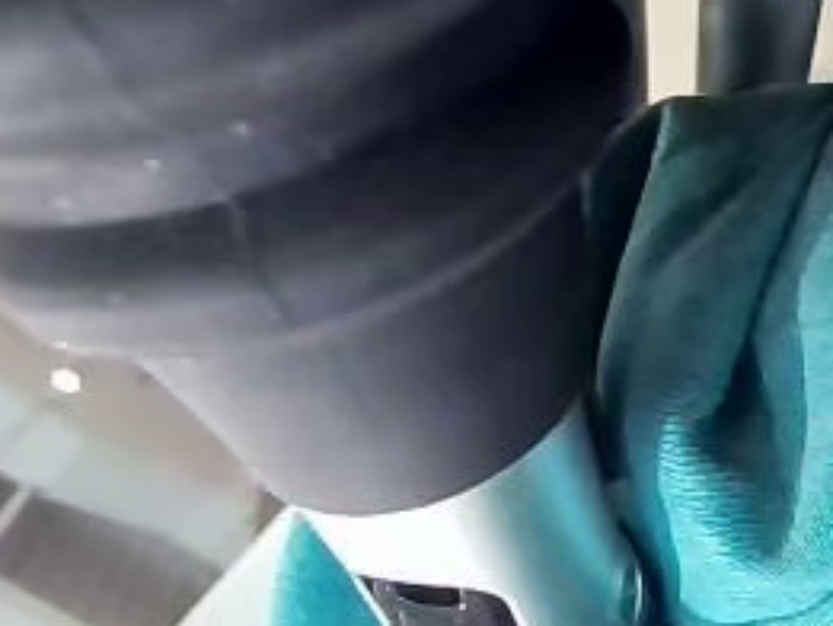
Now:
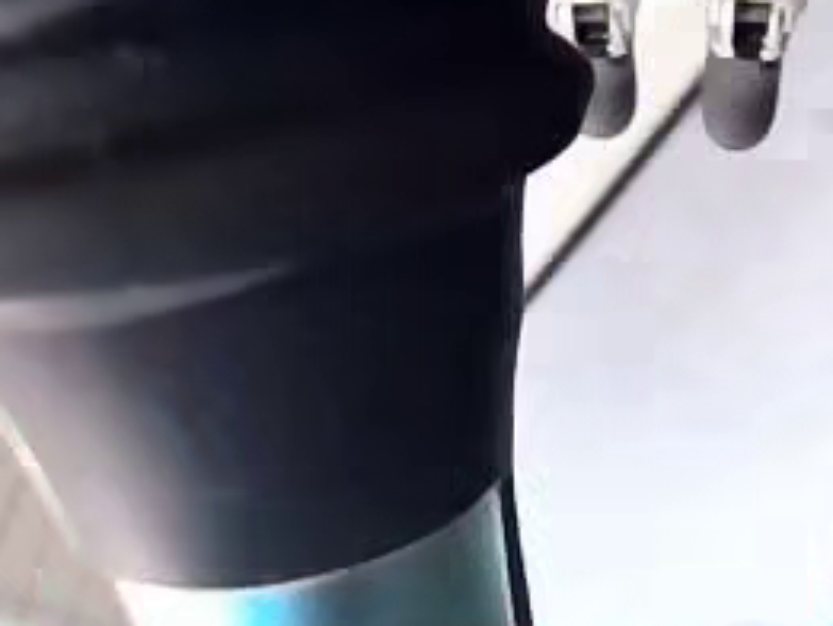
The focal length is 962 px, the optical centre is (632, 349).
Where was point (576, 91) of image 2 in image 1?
on the gripper
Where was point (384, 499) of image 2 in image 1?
on the gripper
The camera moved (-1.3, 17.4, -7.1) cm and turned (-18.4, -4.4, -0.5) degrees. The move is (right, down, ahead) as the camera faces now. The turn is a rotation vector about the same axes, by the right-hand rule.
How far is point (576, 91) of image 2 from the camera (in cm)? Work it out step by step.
Same point in image 1: it moves with the camera, so can't triangulate
Estimated depth ~ 6.4 cm
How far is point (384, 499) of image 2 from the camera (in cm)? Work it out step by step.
Same point in image 1: it moves with the camera, so can't triangulate
Estimated depth ~ 6.2 cm
